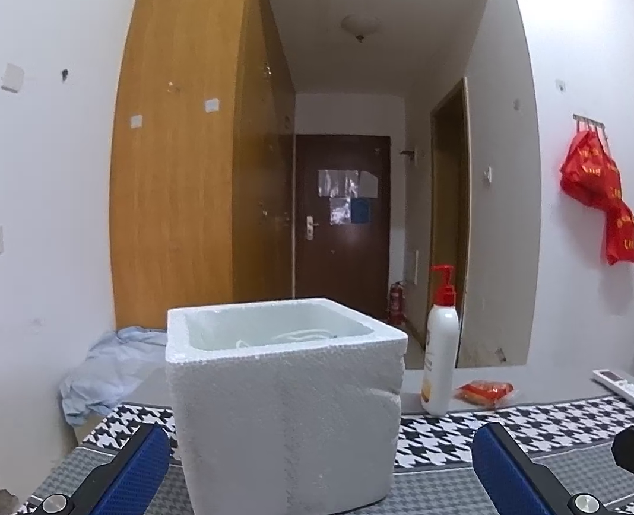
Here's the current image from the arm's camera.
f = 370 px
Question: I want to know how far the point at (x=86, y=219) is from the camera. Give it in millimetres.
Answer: 1294mm

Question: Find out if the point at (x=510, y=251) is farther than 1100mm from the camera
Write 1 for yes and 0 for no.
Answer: 1

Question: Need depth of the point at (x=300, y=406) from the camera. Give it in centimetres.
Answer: 23.7cm

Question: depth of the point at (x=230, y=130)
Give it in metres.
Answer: 1.437m

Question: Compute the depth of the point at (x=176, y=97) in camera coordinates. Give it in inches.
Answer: 56.3in

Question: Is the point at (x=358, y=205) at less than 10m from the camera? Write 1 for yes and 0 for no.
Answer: 1

